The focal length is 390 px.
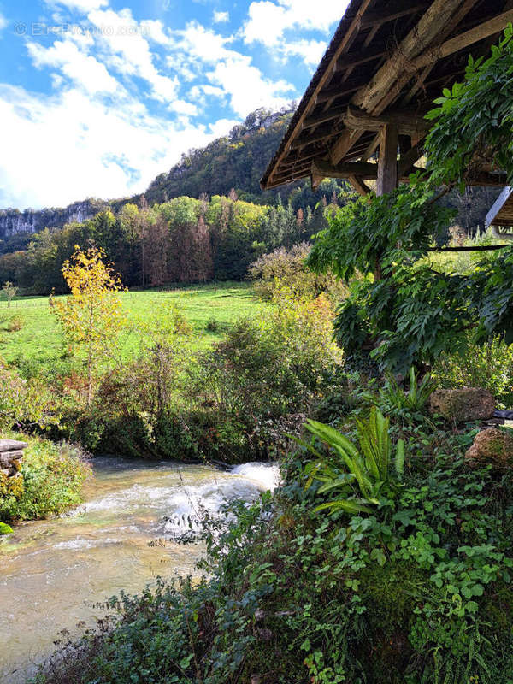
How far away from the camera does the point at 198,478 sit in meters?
9.00

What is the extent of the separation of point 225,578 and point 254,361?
26.9 ft

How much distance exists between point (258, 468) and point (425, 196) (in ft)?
25.1

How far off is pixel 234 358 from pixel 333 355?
2862 mm

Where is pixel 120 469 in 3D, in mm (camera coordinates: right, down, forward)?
(-3478, 3260, 9930)

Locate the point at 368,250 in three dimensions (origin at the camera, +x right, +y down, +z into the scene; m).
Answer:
(1.28, -1.06, 4.48)

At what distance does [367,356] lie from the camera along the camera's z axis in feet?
17.7

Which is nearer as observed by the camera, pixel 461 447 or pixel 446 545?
pixel 446 545

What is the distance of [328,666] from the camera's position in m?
2.05

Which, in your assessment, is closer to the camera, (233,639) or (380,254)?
(233,639)

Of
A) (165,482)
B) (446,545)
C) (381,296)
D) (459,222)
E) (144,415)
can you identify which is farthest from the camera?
(459,222)

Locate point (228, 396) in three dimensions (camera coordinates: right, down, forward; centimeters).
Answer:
(-78, 152, 1088)

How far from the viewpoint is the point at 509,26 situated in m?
2.55

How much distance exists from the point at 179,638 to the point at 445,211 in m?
4.15

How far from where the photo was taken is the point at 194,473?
9438mm

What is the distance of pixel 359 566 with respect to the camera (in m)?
2.24

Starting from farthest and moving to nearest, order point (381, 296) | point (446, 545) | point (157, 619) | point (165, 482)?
point (165, 482) > point (381, 296) > point (157, 619) > point (446, 545)

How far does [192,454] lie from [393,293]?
818 centimetres

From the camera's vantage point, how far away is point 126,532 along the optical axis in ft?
20.6

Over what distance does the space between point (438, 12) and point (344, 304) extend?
9.68 feet

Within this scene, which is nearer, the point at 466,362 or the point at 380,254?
the point at 380,254

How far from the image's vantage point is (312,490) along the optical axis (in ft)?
9.99

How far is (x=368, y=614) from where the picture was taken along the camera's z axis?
7.18 ft
